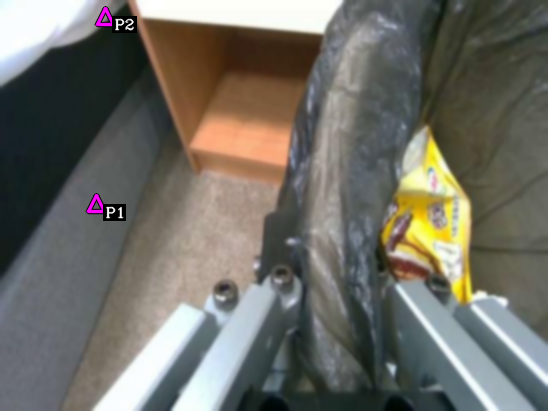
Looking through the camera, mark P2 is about 372 millimetres away.
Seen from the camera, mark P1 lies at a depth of 473 millimetres.
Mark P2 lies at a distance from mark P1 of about 226 millimetres.
